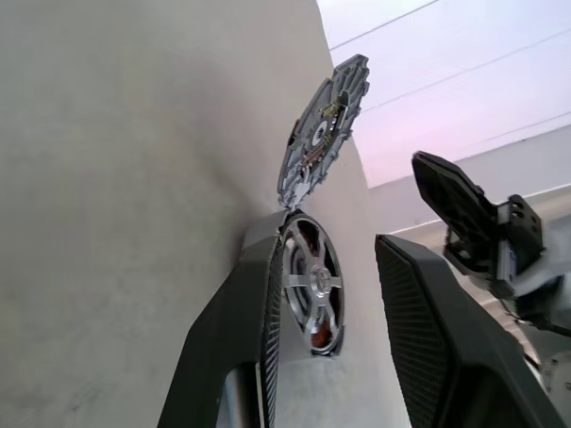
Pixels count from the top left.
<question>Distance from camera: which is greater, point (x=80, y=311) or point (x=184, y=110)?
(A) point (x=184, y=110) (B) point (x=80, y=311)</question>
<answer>(A)</answer>
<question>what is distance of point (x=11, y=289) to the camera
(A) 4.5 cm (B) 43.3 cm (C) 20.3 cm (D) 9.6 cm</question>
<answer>(D)</answer>
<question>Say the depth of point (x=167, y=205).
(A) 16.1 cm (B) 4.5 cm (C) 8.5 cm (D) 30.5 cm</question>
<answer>(A)</answer>
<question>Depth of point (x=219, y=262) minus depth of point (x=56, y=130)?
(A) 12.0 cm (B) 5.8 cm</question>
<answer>(B)</answer>
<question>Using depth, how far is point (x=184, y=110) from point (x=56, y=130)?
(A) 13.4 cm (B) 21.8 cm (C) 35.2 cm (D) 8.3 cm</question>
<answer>(D)</answer>
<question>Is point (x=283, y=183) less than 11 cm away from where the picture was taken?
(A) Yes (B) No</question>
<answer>(B)</answer>
